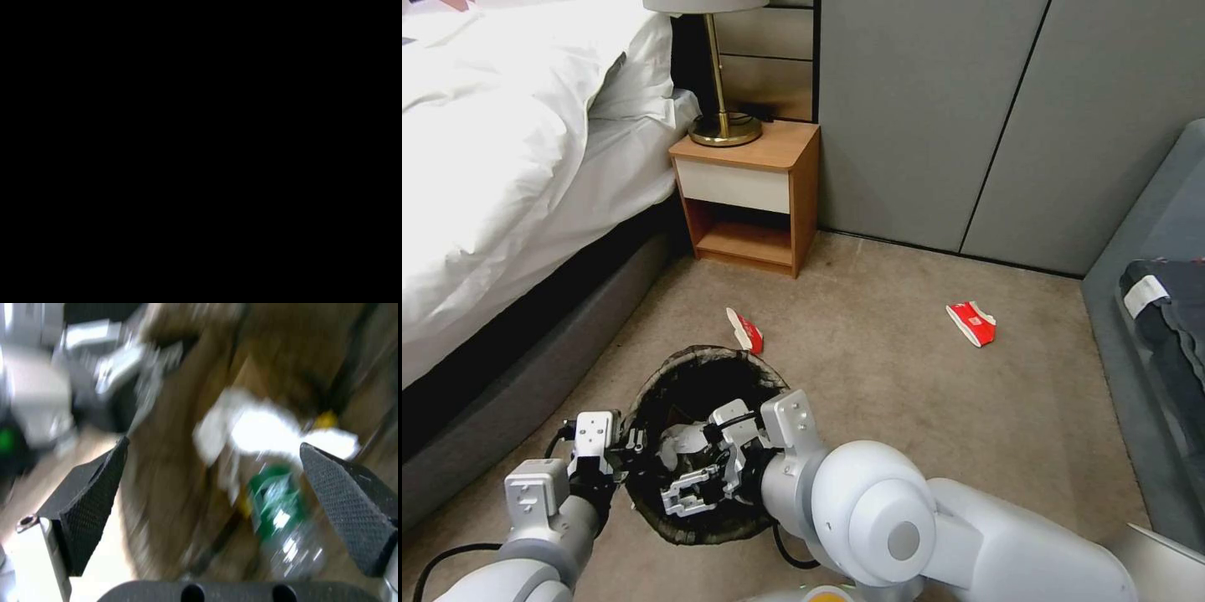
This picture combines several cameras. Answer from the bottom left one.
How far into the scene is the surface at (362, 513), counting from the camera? 0.074 meters
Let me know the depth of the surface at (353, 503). 0.079 meters
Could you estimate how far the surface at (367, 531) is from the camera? 0.073 meters
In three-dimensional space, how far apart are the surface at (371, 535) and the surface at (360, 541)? 0.006 meters
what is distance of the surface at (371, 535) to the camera 0.072 meters
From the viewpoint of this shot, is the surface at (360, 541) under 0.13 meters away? Yes
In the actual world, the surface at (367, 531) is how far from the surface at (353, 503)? 0.009 meters
